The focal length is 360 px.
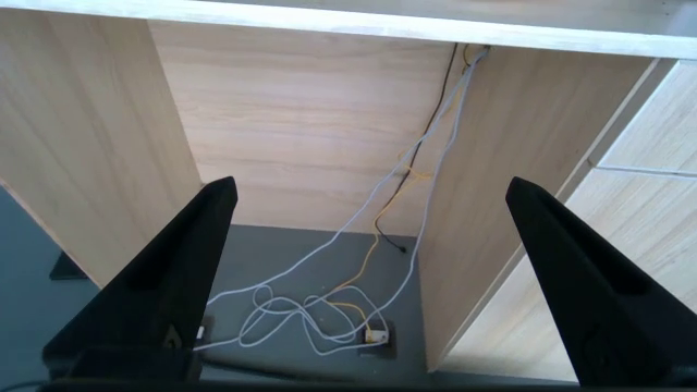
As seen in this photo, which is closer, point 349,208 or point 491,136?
point 491,136

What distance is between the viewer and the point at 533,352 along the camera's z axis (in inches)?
32.30

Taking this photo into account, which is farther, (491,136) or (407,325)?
(407,325)

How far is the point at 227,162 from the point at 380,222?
21.21 inches

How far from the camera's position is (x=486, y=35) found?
0.256 m

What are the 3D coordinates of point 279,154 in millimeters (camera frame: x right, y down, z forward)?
(-206, -161, 1049)

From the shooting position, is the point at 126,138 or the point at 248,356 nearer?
the point at 126,138

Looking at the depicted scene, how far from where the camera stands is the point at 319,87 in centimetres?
88.4

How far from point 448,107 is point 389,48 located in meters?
0.205

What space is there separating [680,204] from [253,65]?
2.682 feet

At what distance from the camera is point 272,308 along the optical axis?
3.680ft

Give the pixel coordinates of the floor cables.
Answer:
(327,316)

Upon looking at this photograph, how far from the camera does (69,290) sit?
1.033 m

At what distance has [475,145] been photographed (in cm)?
77.0

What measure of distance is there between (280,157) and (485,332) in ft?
2.307

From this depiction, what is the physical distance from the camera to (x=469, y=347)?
2.724 feet

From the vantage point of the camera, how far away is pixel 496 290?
64.3 centimetres

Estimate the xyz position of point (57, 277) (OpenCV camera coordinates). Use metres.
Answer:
(-0.861, 0.194, 1.060)
